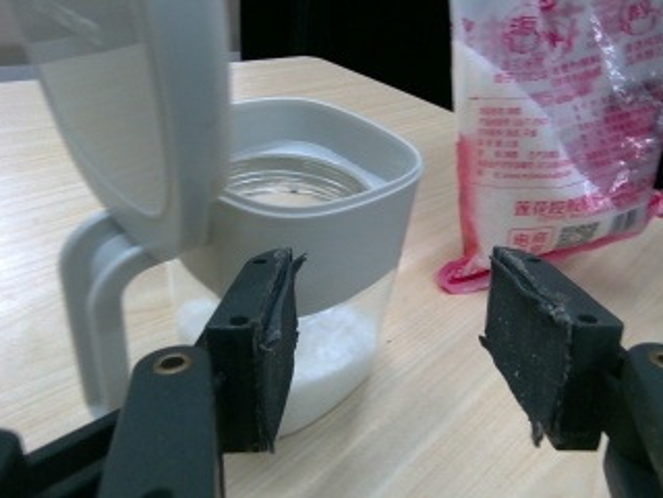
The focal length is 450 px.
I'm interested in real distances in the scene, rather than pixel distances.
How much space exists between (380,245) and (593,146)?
6.57 inches

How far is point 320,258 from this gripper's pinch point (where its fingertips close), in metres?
0.023

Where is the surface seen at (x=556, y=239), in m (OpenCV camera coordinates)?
(0.126, -0.005, 0.244)

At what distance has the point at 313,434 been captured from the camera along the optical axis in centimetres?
17.6

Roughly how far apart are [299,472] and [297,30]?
1.327m

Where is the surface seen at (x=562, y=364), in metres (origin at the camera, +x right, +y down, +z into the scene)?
(0.038, 0.019, 0.071)

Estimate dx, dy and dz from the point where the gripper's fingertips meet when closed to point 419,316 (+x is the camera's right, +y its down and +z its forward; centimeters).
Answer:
(3.0, 2.8, 12.3)

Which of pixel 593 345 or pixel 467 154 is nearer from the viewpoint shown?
pixel 593 345

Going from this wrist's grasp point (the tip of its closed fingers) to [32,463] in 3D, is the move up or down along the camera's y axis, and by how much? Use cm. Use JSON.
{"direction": "down", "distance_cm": 2.0}

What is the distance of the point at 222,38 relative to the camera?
71mm

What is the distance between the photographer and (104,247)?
0.403 feet

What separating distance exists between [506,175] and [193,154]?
7.66 inches

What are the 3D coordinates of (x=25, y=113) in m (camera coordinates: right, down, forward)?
(-0.250, -0.111, 0.382)

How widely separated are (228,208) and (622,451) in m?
0.093

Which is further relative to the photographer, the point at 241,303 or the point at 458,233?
the point at 458,233

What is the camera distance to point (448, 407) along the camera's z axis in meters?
0.192

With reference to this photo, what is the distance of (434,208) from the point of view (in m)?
0.333

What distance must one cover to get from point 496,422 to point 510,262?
12.2cm

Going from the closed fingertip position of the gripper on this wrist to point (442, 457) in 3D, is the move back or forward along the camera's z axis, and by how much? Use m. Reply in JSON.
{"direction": "forward", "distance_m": 0.060}

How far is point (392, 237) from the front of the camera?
0.141 metres

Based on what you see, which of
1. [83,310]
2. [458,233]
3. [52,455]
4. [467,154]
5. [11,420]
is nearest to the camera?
[52,455]

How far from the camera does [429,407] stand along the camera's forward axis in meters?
0.191

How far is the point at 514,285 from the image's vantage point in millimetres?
88

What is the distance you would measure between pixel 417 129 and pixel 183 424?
17.59 inches

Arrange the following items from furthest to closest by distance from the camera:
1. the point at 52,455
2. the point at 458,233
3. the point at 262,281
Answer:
the point at 458,233, the point at 262,281, the point at 52,455

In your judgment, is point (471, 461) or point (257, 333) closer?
point (257, 333)

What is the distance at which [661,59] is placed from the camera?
0.223 metres
